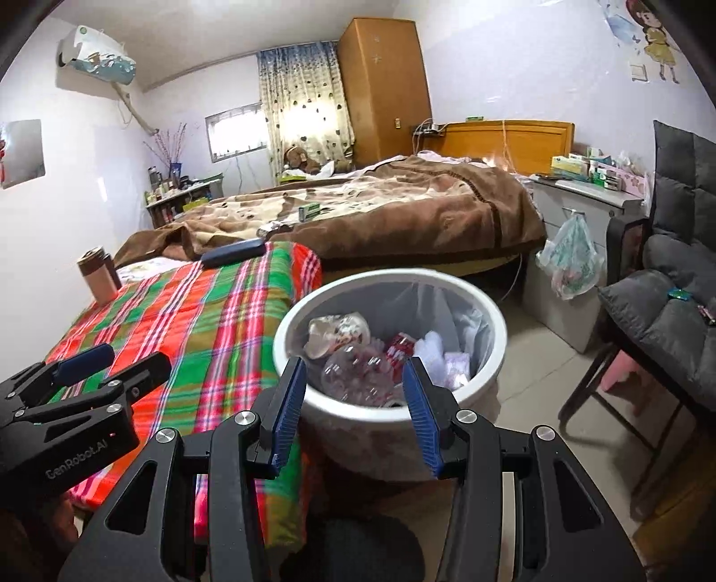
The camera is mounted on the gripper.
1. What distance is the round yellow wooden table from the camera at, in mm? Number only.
Not in view.
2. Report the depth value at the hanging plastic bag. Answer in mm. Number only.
665
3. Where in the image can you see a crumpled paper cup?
(336, 331)
